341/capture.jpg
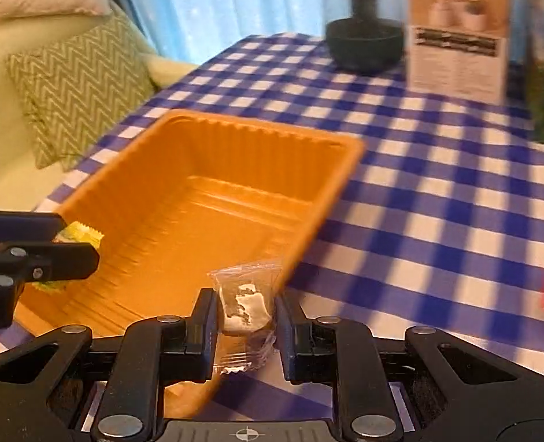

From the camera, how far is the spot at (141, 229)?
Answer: 410 millimetres.
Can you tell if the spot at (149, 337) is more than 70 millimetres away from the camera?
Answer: Yes.
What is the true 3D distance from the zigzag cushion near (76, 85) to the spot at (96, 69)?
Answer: 78 millimetres.
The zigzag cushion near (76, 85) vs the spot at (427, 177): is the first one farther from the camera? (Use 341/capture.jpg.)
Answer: Yes.
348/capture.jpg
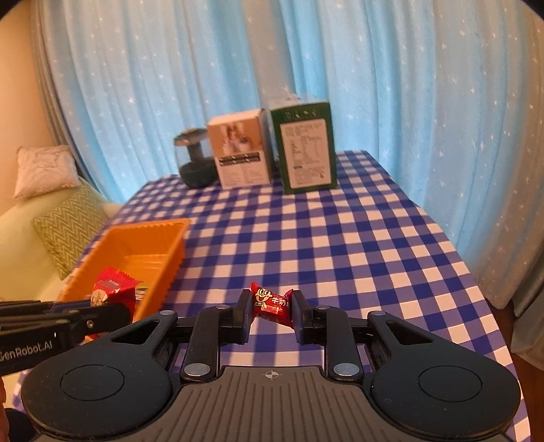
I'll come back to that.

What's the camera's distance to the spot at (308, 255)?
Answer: 419 millimetres.
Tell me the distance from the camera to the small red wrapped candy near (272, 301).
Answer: 136 millimetres.
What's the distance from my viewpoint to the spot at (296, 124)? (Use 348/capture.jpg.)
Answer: 492 millimetres.
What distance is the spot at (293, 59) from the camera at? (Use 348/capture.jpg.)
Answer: 683 millimetres.
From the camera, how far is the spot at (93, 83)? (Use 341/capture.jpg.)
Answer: 1145 millimetres.
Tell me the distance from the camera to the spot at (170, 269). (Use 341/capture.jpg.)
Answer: 367 millimetres.
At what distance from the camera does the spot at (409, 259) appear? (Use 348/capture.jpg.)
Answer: 366 millimetres.
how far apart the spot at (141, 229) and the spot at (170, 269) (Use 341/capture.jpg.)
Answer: 67 millimetres.
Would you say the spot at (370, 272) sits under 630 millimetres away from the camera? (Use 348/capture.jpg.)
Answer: Yes.
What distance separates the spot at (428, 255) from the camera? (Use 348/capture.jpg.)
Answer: 363 millimetres.
